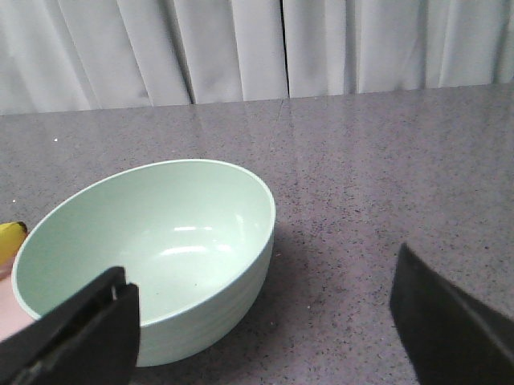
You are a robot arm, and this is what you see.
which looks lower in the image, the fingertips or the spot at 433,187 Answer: The fingertips
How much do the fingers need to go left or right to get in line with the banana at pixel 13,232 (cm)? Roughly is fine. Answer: Left by 26cm
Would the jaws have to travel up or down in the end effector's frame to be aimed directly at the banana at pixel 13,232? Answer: Down
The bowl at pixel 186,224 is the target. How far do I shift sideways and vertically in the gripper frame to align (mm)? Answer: Left by 75mm, then down by 112mm
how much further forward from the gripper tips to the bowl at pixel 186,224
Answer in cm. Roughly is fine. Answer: 27cm
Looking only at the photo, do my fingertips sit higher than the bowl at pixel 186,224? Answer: No
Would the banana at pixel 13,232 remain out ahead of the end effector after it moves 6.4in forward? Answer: Yes
